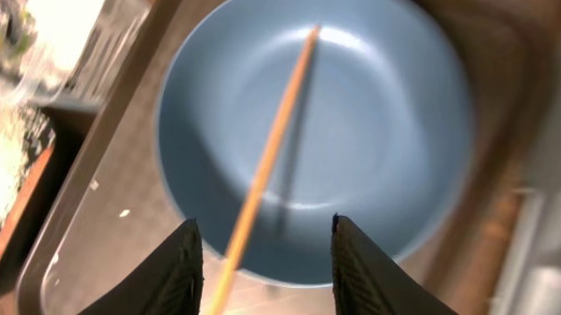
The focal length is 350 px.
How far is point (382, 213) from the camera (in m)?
0.235
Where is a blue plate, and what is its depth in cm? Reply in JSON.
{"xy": [371, 165], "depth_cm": 25.0}
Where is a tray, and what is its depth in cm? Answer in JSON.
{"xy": [114, 218], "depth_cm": 30.5}
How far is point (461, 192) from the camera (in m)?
0.234
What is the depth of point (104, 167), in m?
0.316
